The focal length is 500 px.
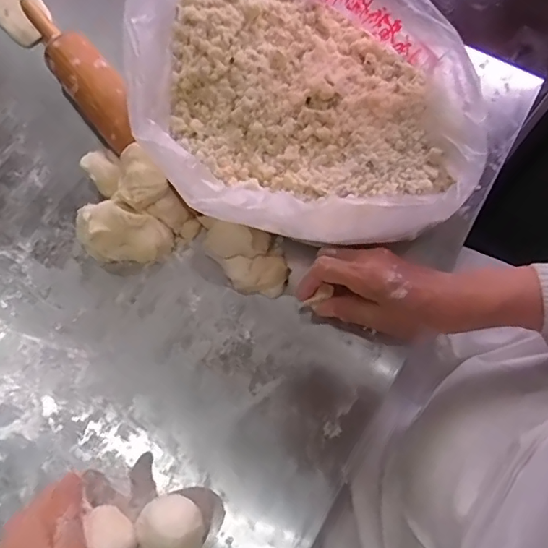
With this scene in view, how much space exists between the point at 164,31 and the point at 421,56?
0.868ft

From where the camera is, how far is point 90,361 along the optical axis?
496 mm

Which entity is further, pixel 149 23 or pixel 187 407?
pixel 187 407

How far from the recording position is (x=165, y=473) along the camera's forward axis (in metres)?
0.469

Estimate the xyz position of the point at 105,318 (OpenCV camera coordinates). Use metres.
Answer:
(-0.165, 0.042, 0.504)

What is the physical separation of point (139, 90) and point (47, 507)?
322 millimetres

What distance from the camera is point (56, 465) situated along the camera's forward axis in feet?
1.560

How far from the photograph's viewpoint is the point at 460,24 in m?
0.974

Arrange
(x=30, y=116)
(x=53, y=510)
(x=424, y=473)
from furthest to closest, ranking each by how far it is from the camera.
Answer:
1. (x=30, y=116)
2. (x=424, y=473)
3. (x=53, y=510)

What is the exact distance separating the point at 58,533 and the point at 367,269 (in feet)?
0.962

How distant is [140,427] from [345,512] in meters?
0.223

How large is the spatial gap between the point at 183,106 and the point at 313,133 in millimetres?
136

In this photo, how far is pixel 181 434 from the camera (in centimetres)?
47.9

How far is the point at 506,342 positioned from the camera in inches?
20.00

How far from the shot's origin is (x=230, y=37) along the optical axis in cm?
49.9

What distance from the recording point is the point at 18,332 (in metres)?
0.507

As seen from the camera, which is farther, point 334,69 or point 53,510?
point 334,69

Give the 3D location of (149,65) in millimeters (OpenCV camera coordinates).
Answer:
(-108, -182, 419)

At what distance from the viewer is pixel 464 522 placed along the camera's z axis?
0.388 meters

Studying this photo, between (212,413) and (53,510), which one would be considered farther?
(212,413)

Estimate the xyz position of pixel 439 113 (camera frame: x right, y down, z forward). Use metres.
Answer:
(0.150, -0.145, 0.431)

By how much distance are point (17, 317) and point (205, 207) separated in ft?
0.795

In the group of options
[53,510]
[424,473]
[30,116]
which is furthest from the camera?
[30,116]
